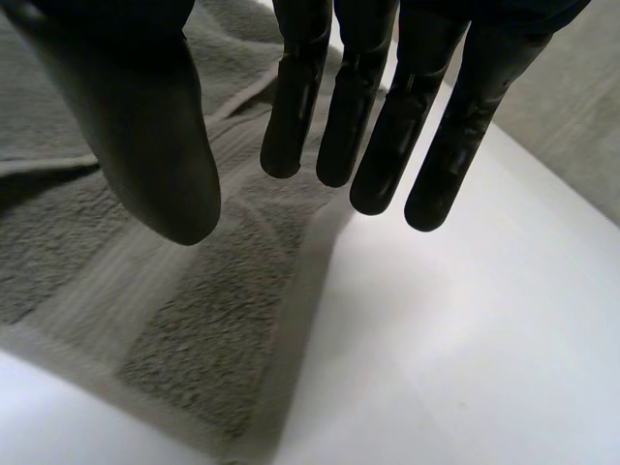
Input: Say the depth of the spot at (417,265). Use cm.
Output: 24.8 cm.
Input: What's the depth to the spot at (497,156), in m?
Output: 0.530 m.
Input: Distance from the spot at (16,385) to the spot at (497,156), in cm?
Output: 56.4 cm.
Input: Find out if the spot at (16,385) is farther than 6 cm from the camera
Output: Yes.
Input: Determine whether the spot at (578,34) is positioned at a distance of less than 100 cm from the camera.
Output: Yes.
